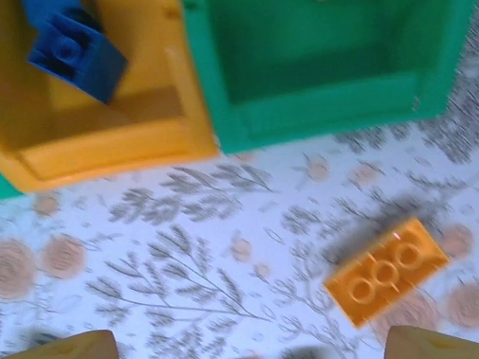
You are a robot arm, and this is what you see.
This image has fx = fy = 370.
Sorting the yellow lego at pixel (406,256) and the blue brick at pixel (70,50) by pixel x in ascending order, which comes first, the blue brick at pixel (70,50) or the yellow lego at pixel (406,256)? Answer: the blue brick
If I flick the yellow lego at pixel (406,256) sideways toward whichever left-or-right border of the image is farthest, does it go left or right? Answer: left
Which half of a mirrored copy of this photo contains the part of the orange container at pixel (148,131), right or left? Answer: right
